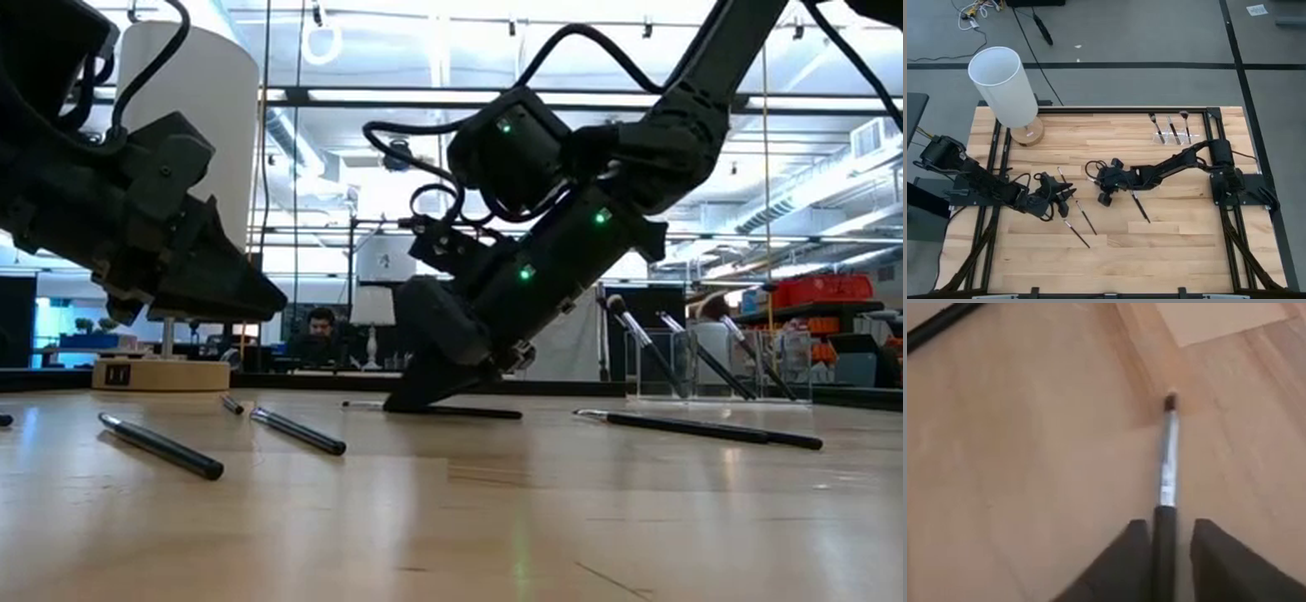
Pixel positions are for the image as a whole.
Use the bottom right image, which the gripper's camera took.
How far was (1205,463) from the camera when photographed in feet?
0.27

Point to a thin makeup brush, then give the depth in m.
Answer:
(1167,453), 0.083 m

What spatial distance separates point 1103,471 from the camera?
0.08m

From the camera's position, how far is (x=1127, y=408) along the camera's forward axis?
88mm

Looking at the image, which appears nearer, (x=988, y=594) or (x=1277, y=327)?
(x=988, y=594)

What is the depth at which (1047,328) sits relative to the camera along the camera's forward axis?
100 millimetres

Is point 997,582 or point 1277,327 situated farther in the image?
point 1277,327

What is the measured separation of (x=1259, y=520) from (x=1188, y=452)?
1.9 centimetres

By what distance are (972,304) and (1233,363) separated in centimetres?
6.2

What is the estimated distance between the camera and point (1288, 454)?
3.22 inches

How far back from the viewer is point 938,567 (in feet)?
0.26

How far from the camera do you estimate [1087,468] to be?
0.08m

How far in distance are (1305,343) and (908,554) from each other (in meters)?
0.09

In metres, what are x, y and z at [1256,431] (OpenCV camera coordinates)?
(0.030, -0.004, 0.085)

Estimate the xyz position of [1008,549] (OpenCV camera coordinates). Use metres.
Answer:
(-0.017, 0.017, 0.077)

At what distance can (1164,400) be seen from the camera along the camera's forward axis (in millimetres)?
89

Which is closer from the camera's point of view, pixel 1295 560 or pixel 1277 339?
pixel 1295 560
